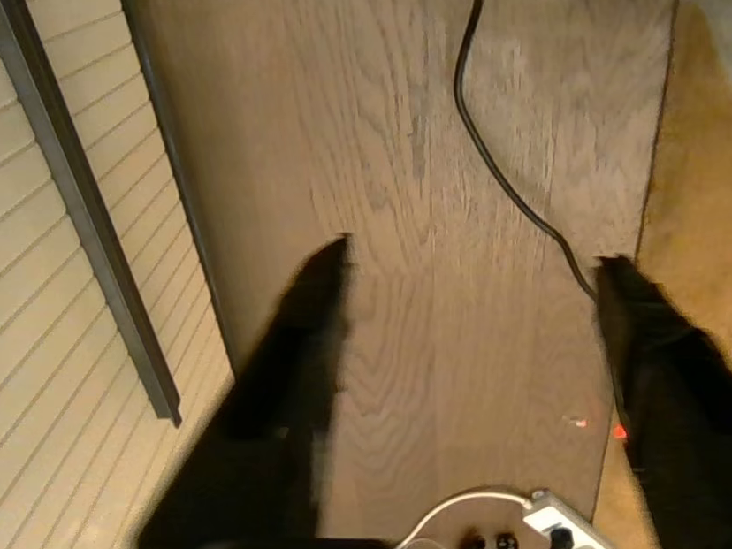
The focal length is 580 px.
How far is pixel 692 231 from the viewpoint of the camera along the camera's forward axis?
600mm

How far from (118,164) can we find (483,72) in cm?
32.7

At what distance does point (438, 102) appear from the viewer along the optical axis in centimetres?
55.7

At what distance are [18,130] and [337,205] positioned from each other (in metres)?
0.346

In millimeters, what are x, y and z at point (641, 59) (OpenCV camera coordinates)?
(256, -201, 519)

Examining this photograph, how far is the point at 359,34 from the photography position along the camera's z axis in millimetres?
531

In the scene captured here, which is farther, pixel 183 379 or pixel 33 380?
pixel 183 379

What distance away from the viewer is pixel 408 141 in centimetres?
58.0

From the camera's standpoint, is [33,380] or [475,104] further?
[475,104]

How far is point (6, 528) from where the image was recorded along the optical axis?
0.938 ft

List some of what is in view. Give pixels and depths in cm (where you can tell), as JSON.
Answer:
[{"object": "bar handle", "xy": [77, 197], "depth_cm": 33.5}, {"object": "black cable", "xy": [485, 152]}, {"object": "power strip", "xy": [572, 538], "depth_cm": 85.5}]

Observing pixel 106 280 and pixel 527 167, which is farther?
pixel 527 167

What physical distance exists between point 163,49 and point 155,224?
0.637 feet

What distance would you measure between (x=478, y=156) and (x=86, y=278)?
37.9cm

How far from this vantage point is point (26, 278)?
307 mm

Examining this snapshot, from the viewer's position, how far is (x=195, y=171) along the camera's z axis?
615 mm

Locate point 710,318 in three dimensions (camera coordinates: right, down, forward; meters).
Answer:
(0.414, 0.052, 0.657)

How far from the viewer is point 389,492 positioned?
2.854ft
